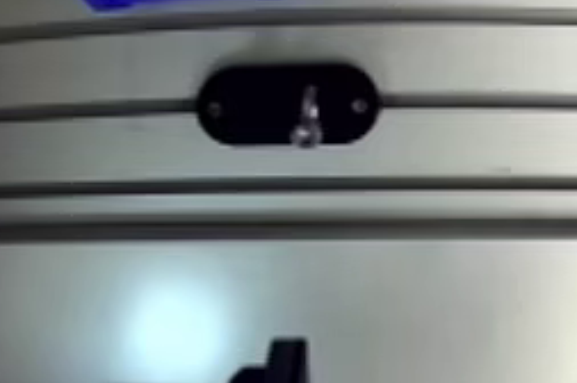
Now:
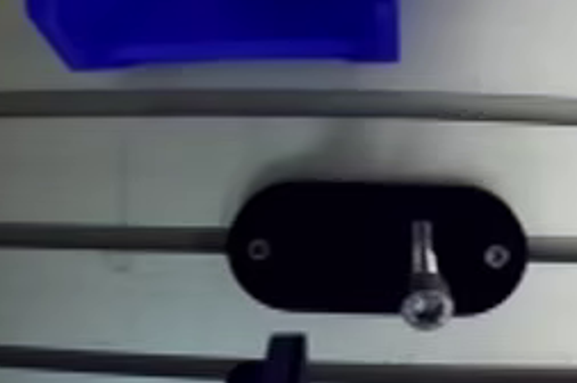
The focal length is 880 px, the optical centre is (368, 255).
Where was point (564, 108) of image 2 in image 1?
[403, 12]
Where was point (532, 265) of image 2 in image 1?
[384, 110]
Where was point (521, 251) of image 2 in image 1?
[375, 102]
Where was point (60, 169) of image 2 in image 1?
[91, 68]
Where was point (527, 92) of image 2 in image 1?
[376, 4]
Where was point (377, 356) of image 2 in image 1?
[294, 173]
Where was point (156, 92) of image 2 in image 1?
[148, 17]
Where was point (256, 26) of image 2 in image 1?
out of view
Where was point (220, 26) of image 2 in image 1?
out of view
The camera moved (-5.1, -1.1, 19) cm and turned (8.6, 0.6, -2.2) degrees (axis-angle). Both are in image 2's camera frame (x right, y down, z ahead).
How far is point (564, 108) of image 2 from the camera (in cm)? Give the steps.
In image 1: (403, 12)
Lens distortion: too large to triangulate
Depth by eye ≈ 30.4 cm
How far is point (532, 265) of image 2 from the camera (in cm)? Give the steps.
In image 1: (384, 110)
Lens distortion: small
With the camera's turn undone = (384, 110) rotated by (-8.6, -0.6, 2.2) degrees = (378, 244)
Parallax in x = 378 - 532 = -154 px
Pixels from centre = 378 - 368 = 10 px
Depth = (focal length * move right - pixels from centre * move ahead) / parallax = (880 * (-5.1) - 10 * 19) / (-154) = (-4488 - 190) / (-154) = -4678 / (-154) = 30.4 cm
